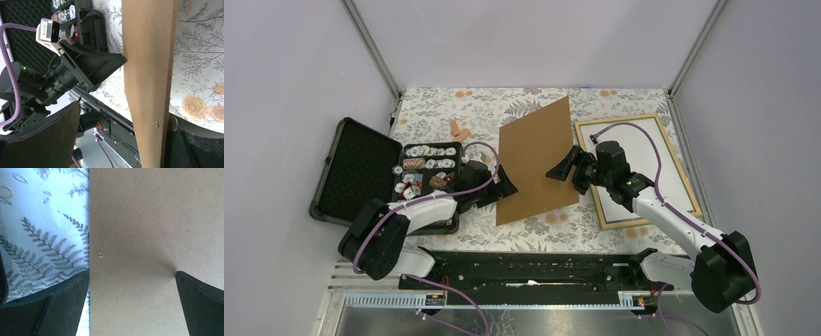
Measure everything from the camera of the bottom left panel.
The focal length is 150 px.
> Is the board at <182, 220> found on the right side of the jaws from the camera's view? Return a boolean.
True
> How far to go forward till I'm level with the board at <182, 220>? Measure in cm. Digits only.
4.6
